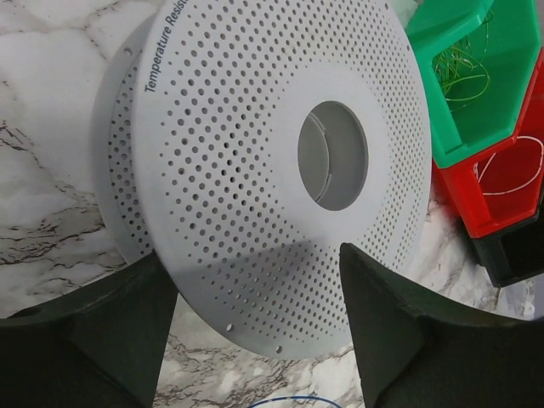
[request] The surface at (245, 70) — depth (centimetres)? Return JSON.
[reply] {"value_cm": 12.7}
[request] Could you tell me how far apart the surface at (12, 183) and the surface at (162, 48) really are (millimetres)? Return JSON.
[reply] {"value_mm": 89}
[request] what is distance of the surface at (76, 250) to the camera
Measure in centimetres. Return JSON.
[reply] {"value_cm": 15.3}
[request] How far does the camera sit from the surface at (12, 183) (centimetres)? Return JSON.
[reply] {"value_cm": 13.6}
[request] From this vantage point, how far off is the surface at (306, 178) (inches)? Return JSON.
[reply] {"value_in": 7.0}
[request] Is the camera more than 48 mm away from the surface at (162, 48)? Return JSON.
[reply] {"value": true}
